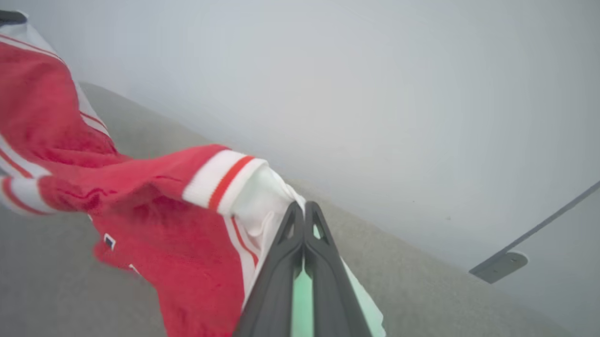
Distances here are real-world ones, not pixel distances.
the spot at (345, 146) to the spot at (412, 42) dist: 7.3 inches
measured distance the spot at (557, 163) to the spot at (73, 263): 22.9 inches
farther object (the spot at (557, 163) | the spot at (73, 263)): the spot at (557, 163)
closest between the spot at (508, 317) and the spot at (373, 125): the spot at (508, 317)
